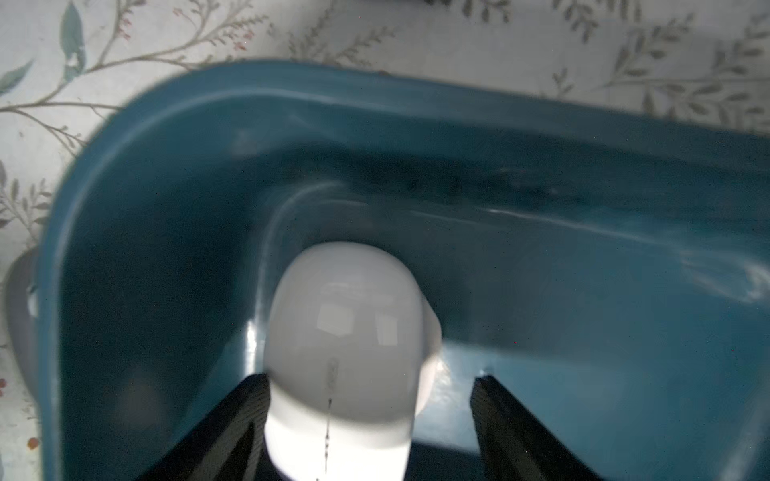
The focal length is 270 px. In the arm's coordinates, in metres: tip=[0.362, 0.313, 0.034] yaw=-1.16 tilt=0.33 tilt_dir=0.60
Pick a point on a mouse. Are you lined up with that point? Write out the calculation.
Mouse: pixel (345, 329)
Where the gripper would land: (376, 389)
Error right in the picture ≈ -0.010 m
Error up in the picture ≈ 0.023 m
Picture right, in the arm's axes = (cos(yaw), sin(yaw)) = (cos(-1.16), sin(-1.16)) = (0.399, -0.917)
Picture up, in the arm's axes = (-sin(yaw), cos(yaw)) = (0.917, 0.399)
Move = error right * picture right + error up * picture up = -0.010 * (0.399, -0.917) + 0.023 * (0.917, 0.399) = (0.017, 0.018) m
New position = tip + move = (0.362, 0.313) + (0.017, 0.018) = (0.379, 0.331) m
Distance to move = sqrt(0.017^2 + 0.018^2) = 0.025 m
Lined up (within 0.02 m)? 0.025 >= 0.02, so no
